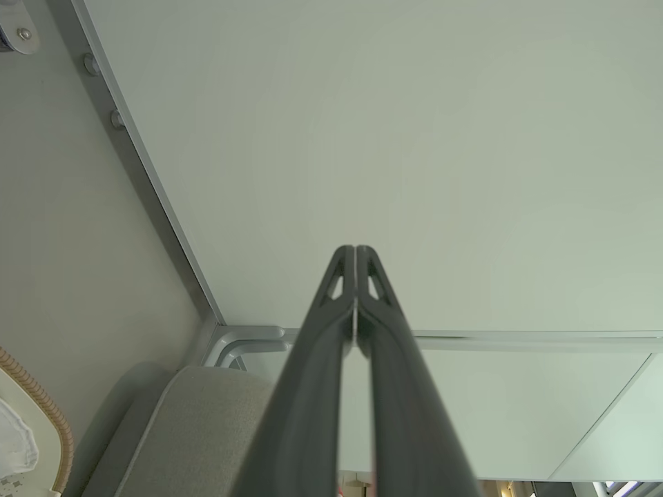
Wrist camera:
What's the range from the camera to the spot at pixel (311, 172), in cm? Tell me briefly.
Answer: Looks like 61.2 centimeters.
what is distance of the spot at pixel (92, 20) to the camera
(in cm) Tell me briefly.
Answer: Approximately 48.9 centimeters.
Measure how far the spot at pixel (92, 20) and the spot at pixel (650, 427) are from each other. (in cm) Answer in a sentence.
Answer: My estimate is 180.8 centimeters.
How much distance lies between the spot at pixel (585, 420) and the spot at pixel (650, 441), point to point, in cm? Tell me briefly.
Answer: Around 34.6 centimeters, point to point.
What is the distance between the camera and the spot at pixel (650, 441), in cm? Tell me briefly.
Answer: About 111.9 centimeters from the camera.
